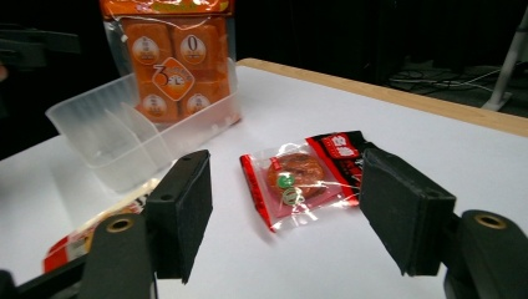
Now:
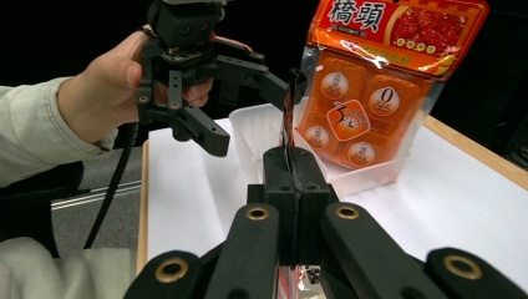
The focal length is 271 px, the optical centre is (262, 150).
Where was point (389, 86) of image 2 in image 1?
[189, 34]
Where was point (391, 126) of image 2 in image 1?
[211, 71]
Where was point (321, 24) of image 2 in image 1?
out of view
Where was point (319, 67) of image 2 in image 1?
[124, 38]
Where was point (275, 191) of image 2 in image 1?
on the gripper
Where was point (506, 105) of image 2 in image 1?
[362, 48]
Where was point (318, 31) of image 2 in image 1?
[107, 4]
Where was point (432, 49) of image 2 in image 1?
out of view
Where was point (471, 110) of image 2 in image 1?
[340, 60]
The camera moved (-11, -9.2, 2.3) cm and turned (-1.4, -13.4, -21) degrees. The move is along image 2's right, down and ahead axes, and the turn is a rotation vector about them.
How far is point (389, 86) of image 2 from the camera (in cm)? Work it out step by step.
Match in image 1: (189, 34)
Lens distortion: small
With the camera's turn undone = (189, 34) rotated by (1.4, 13.4, 21) degrees = (299, 21)
Disparity in x = 299 - 389 = -90 px
Pixels from centre = 299 - 262 = 37 px
Depth = (focal length × move right - pixels from centre × move ahead) / disparity = (271 × (-11) - 37 × 2.3) / (-90) = (-2981 - 85.1) / (-90) = -3066.1 / (-90) = 34.1 cm
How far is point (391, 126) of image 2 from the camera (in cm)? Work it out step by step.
Match in image 1: (211, 71)
Lens distortion: small
With the camera's turn undone = (211, 71) rotated by (1.4, 13.4, 21) degrees = (306, 63)
Disparity in x = 306 - 391 = -85 px
Pixels from centre = 306 - 262 = 44 px
Depth = (focal length × move right - pixels from centre × move ahead) / disparity = (271 × (-11) - 44 × 2.3) / (-85) = (-2981 - 101.2) / (-85) = -3082.2 / (-85) = 36.3 cm
